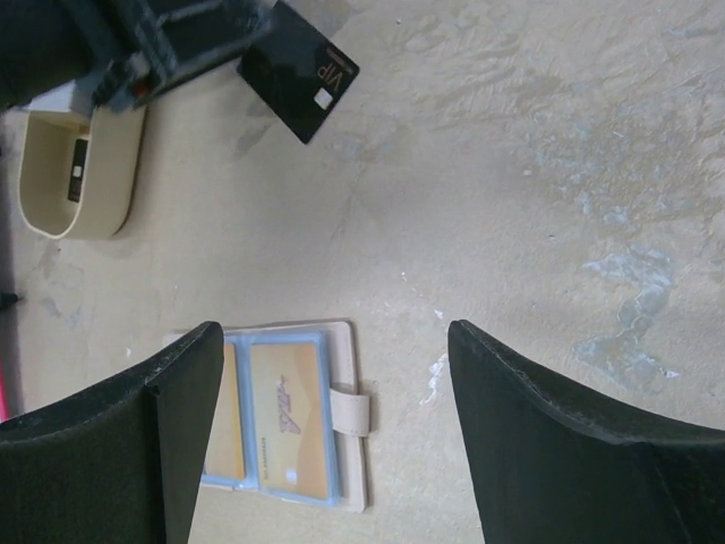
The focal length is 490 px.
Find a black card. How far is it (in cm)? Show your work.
Location: (299, 73)
Edges: (267, 103), (323, 36)
Size in pixels = √((323 - 267)² + (103 - 36)²) = 87 px
Physical size ≈ 5.2 cm
Depth = focal length · physical size / size in pixels = 490 · 5.2 / 87 = 29.3 cm
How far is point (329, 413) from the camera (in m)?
0.273
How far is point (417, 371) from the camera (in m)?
0.253
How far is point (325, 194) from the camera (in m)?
0.285
